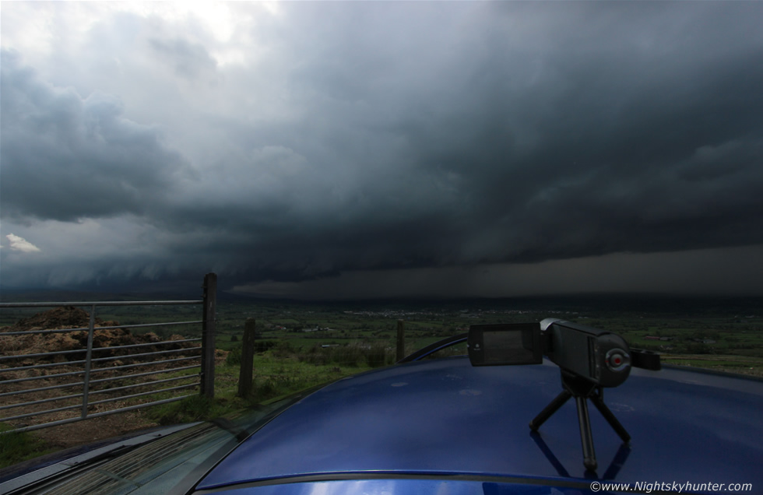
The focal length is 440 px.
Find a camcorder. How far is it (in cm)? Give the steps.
Location: (574, 362)
Opposite edges: (471, 326), (617, 385)
Span in pixels = √((617 − 471)² + (385 − 326)²) = 157 px
True span ≈ 17.4 cm
Distance = focal length × true span / span in pixels = 440 × 17.4 / 157 = 48.8 cm
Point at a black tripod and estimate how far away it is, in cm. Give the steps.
Location: (583, 419)
Opposite edges: (561, 370), (597, 465)
Span in pixels = √((597 − 561)² + (465 − 370)²) = 102 px
True span ≈ 11.1 cm
Distance = focal length × true span / span in pixels = 440 × 11.1 / 102 = 47.9 cm
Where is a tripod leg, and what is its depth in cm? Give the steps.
Location: (585, 434)
Opposite edges: (579, 396), (592, 470)
Span in pixels = √((592 − 579)² + (470 − 396)²) = 75 px
True span ≈ 7.7 cm
Distance = focal length × true span / span in pixels = 440 × 7.7 / 75 = 45.2 cm
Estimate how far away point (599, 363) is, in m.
0.44
